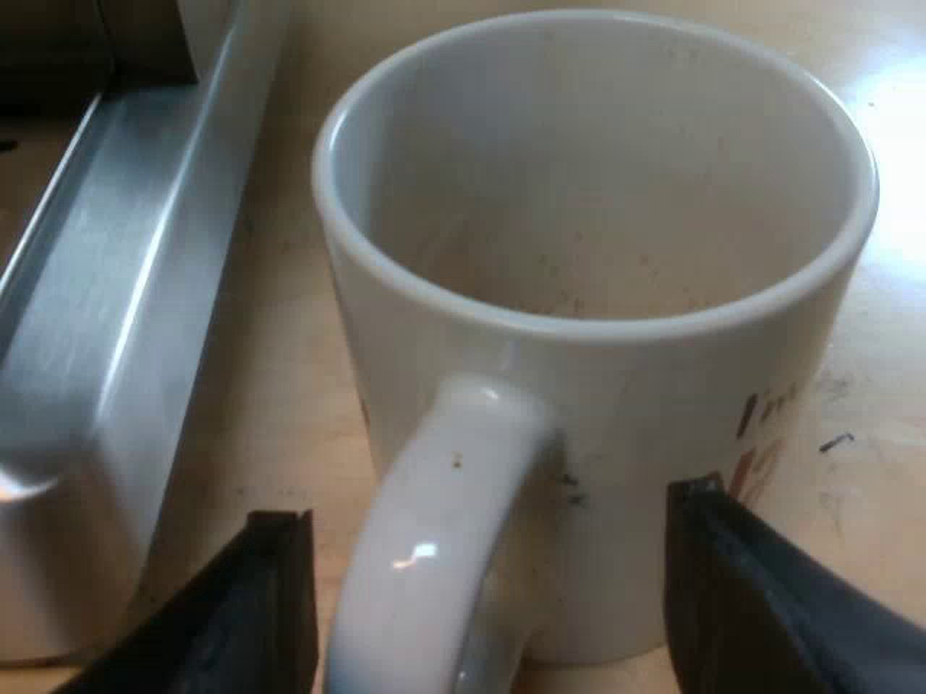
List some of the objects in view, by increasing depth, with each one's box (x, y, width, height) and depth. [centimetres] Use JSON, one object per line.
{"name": "silver metal tray", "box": [0, 0, 288, 662], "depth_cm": 17.3}
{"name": "white ceramic mug", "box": [314, 10, 564, 684], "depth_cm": 18.8}

